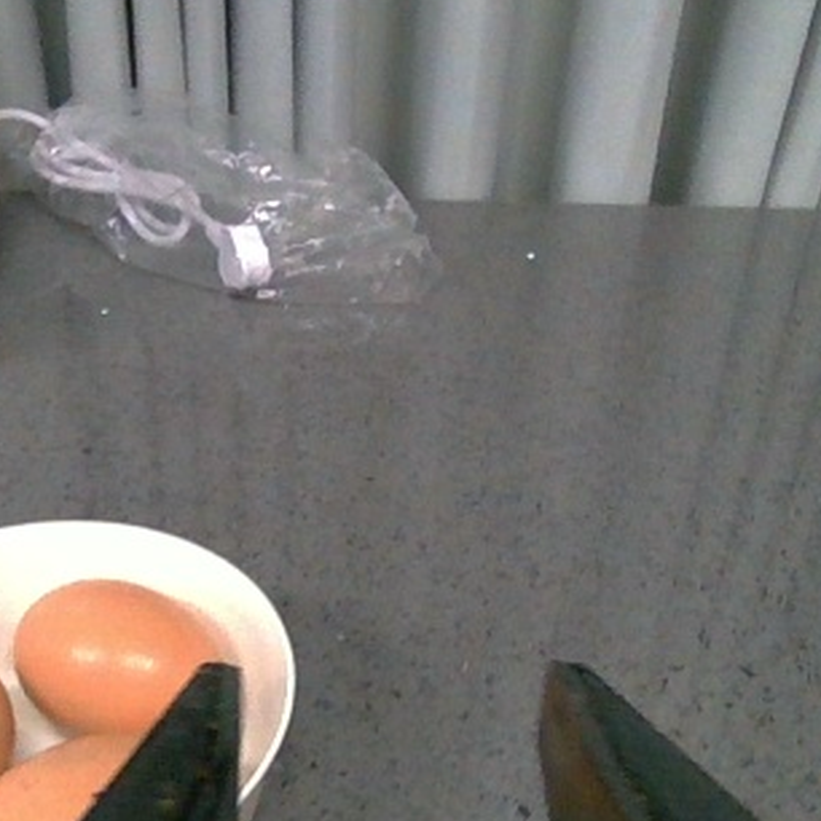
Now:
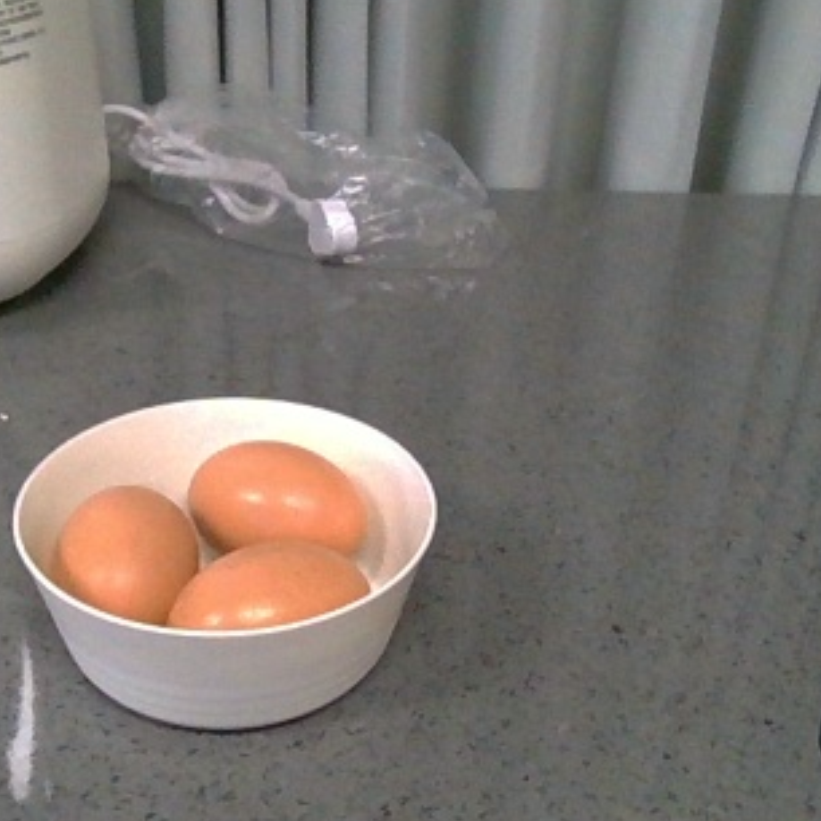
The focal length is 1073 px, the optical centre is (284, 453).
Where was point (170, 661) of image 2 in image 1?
out of view
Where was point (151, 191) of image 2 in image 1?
[51, 206]
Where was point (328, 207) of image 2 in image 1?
[239, 236]
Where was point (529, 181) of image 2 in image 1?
[473, 190]
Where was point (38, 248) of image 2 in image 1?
out of view
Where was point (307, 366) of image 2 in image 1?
[199, 433]
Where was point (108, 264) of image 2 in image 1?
out of view
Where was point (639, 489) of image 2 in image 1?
[566, 604]
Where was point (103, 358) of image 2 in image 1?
out of view
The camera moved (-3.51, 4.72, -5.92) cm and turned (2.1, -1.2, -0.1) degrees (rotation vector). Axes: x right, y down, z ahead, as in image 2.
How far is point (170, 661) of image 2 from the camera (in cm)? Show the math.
In image 1: out of view, so can't triangulate
Depth by eye ≈ 26.1 cm
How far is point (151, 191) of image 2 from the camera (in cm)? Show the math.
In image 1: (51, 206)
Lens distortion: small
Without the rotation = (51, 206) rotated by (-2.1, 1.2, 0.1) degrees = (77, 248)
Disparity in x = 77 − 151 = -74 px
Pixels from centre = 77 − 284 = -207 px
Depth = (focal length × move right − pixels from centre × move ahead) ÷ disparity = (1073 × (-3.51) − (-207) × (-5.92)) ÷ (-74) = (-3766.23 − 1225.44) ÷ (-74) = -4991.67 ÷ (-74) = 67.5 cm
